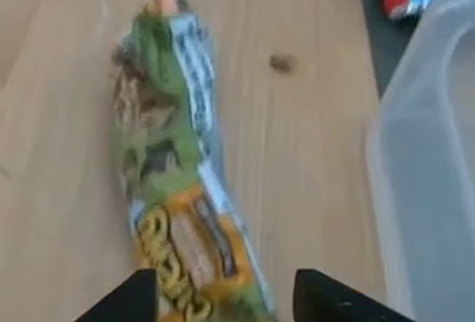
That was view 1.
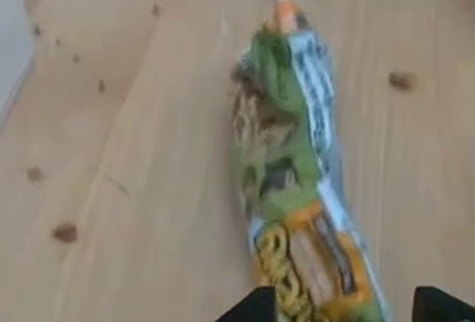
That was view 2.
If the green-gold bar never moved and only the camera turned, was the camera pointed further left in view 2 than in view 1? Yes.
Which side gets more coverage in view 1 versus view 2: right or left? Right.
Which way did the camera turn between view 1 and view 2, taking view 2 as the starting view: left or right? Right.
